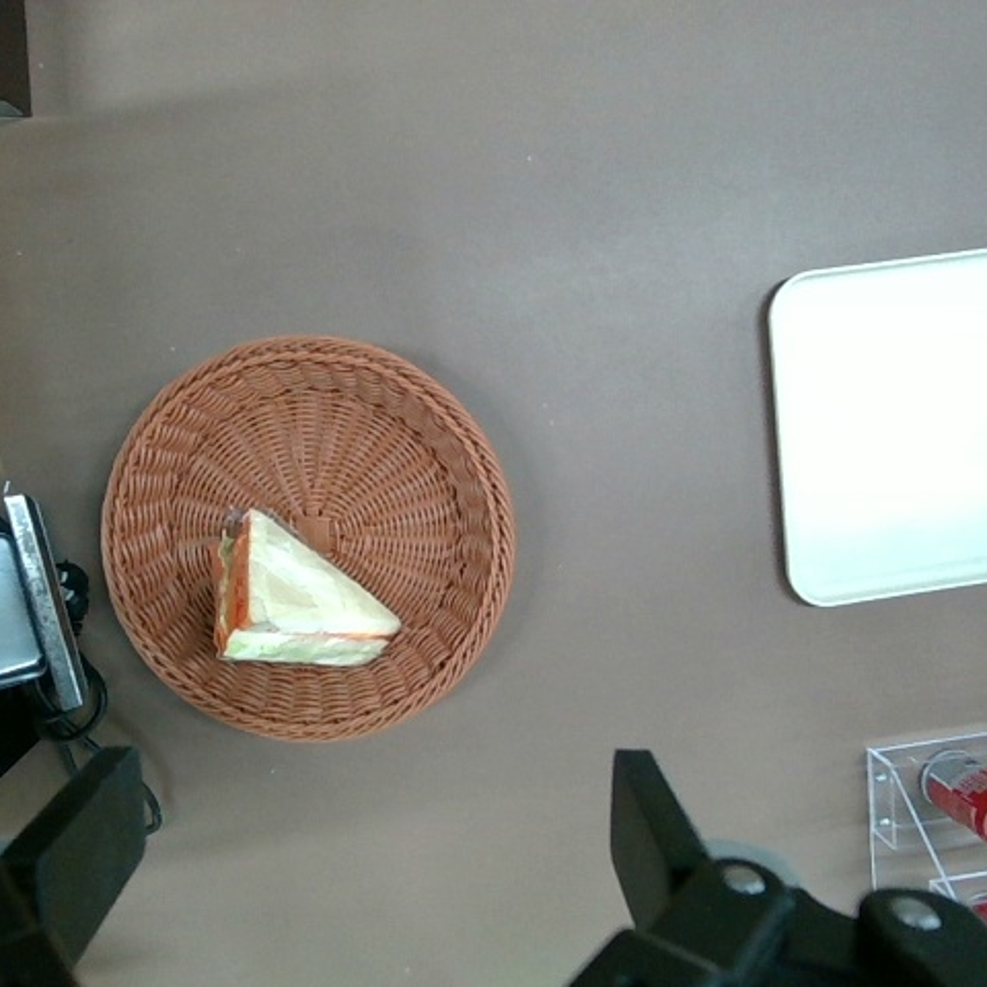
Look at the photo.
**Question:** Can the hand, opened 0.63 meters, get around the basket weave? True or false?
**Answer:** true

